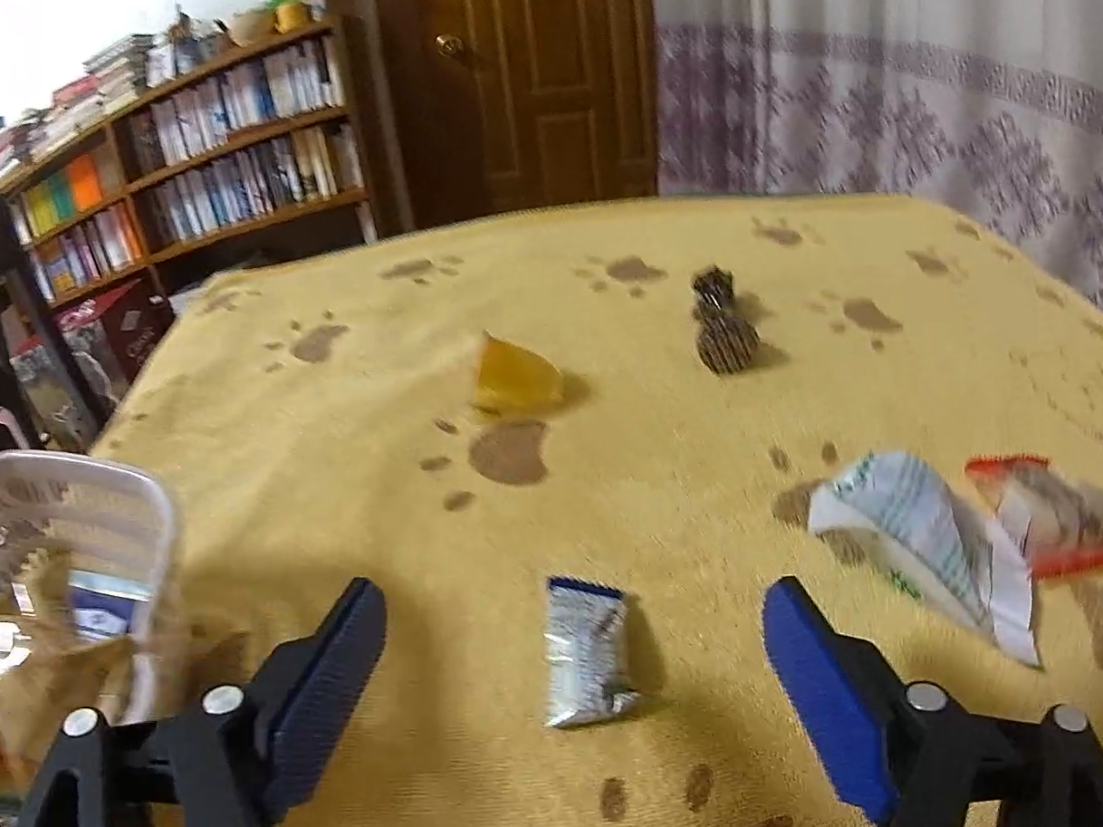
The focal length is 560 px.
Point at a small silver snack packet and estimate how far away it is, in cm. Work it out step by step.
Pixel: (588, 653)
Endpoints: (545, 653), (627, 652)
Size in pixels = sqrt((627 - 545)**2 + (653 - 652)**2) = 82 px
Physical size ~ 2.5 cm
Distance = focal length * physical size / size in pixels = 560 * 2.5 / 82 = 17.1 cm
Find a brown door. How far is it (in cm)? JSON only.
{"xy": [522, 17], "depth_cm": 128.3}
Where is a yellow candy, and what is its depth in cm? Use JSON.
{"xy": [518, 384], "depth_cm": 25.9}
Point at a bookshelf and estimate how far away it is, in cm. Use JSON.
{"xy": [215, 144], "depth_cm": 122.5}
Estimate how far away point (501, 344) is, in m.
0.258
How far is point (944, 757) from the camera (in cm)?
5.3
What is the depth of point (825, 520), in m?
0.165
